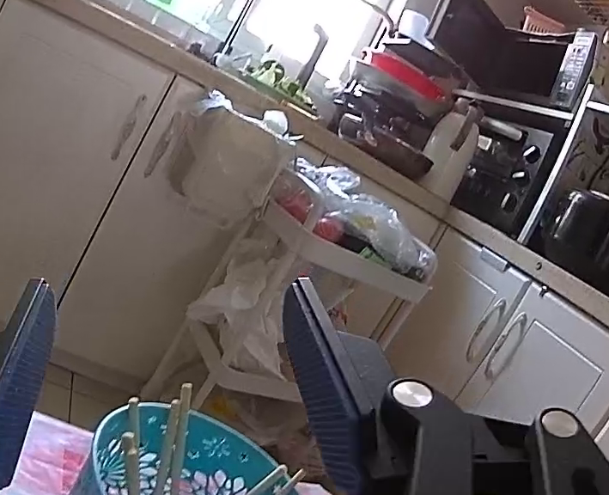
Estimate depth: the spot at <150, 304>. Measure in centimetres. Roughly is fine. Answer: The camera is 112 cm from the spot at <150, 304>.
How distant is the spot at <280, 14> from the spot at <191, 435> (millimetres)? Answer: Straight line: 1528 mm.
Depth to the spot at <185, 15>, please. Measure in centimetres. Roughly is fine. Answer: I'd say 143 cm.
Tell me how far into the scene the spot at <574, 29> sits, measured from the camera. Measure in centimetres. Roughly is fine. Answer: Around 154 cm.
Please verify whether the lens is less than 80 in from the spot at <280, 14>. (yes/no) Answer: yes
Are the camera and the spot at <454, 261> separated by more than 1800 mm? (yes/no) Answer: no
